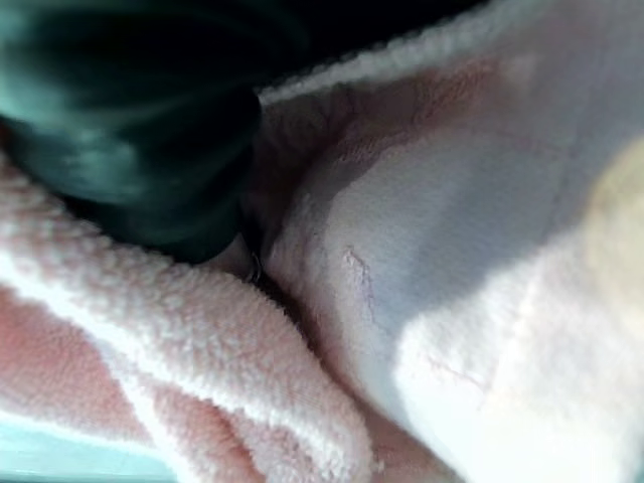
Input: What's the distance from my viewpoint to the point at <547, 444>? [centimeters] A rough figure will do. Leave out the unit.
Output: 8
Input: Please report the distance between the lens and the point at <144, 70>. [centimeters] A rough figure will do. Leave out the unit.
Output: 6
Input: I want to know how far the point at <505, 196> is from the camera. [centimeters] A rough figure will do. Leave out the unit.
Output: 8
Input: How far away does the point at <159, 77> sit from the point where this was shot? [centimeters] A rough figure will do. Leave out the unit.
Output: 6
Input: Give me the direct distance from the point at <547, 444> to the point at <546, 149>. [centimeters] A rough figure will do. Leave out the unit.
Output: 7
